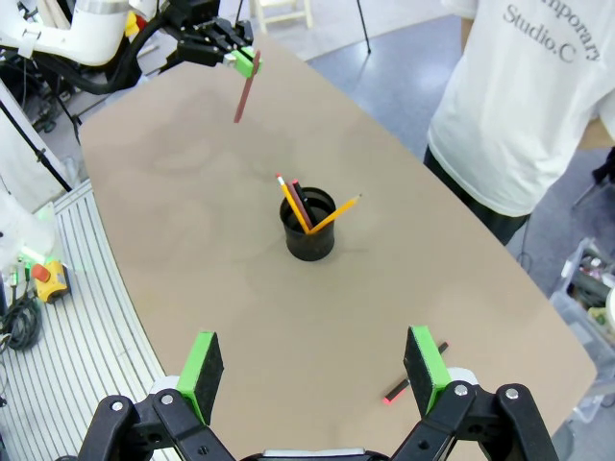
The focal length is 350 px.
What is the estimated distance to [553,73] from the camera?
1.423 feet

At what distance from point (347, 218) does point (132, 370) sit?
538 mm

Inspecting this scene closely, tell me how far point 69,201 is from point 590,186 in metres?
2.689

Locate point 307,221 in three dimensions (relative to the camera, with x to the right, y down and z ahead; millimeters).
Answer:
(0, -28, 523)

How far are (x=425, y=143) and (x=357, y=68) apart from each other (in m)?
0.803

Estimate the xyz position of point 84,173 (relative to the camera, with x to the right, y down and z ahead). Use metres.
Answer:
(-1.457, -0.435, 1.916)

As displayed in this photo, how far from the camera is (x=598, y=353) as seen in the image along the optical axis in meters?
1.202

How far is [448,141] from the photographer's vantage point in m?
0.750

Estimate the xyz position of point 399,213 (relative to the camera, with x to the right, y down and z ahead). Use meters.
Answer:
(0.164, -0.048, 0.613)

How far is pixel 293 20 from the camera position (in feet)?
8.549

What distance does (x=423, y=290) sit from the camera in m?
0.547

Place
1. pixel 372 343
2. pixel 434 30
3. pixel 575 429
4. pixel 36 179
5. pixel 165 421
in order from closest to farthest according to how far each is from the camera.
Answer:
pixel 165 421 < pixel 372 343 < pixel 575 429 < pixel 36 179 < pixel 434 30

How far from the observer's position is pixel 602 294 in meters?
1.178

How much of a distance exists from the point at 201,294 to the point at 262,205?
19.6cm

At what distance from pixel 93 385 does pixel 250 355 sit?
41.6 centimetres

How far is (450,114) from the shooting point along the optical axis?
706 mm

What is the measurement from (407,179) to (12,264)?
969 mm

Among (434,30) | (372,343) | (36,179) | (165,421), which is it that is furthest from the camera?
(434,30)

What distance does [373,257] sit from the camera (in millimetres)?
577

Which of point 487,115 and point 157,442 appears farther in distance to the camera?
point 487,115

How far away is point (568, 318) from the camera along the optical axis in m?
1.291

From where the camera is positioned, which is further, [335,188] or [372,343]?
[335,188]

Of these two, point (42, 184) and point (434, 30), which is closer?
point (42, 184)
